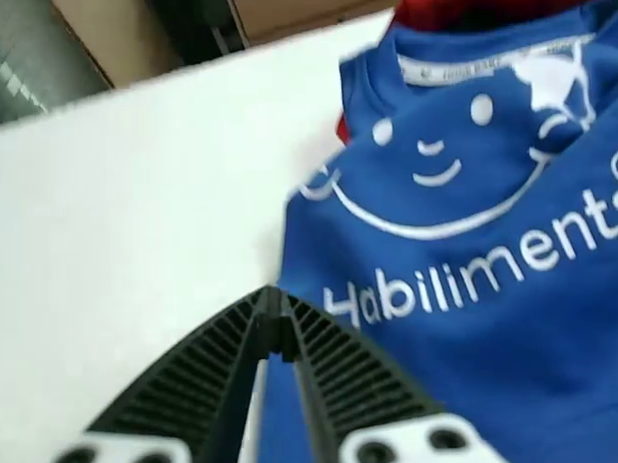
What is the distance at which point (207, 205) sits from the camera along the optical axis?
0.335m

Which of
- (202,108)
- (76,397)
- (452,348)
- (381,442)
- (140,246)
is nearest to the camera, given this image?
(381,442)

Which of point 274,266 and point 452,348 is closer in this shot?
point 452,348

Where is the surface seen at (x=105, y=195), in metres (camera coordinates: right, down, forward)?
(-0.169, -0.030, 0.375)

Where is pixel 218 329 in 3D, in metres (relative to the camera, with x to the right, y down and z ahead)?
(-0.022, 0.024, 0.108)

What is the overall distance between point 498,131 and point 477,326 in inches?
3.50

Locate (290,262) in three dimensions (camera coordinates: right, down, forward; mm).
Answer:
(-10, 16, 235)

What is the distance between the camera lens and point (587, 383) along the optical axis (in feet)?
0.583

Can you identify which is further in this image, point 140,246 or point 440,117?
point 140,246

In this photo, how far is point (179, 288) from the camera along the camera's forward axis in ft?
0.945

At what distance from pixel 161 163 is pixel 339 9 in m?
0.805

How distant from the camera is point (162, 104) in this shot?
455 millimetres

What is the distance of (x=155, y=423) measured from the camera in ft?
0.265

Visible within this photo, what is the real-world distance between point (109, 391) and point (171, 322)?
4.9 cm

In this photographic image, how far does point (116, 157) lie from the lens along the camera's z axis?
40.9 cm

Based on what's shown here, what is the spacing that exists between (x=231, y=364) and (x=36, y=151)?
1.490ft

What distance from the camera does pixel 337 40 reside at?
0.449 m

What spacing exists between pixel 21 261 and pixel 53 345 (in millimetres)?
100

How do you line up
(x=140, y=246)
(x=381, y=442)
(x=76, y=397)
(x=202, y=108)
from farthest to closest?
(x=202, y=108) → (x=140, y=246) → (x=76, y=397) → (x=381, y=442)

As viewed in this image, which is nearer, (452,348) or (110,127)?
(452,348)

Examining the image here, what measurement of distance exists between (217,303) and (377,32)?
0.311 metres

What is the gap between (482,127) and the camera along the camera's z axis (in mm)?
208

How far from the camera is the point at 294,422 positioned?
0.216 meters
